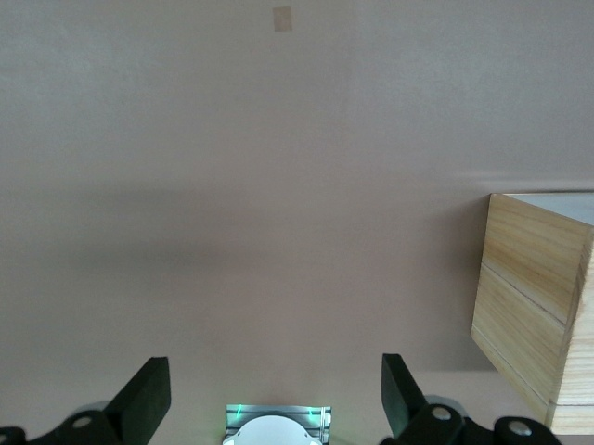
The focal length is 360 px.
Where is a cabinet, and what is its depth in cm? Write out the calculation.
Position in the image: (529, 297)
Edge pixels: (532, 205), (532, 410)
Apparent size = 410 - 205 = 205 px
Physical size ~ 26.5 cm
Distance = focal length * physical size / apparent size = 360 * 26.5 / 205 = 46.5 cm
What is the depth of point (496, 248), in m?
0.549
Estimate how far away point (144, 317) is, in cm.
60.3
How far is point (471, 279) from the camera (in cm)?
59.1
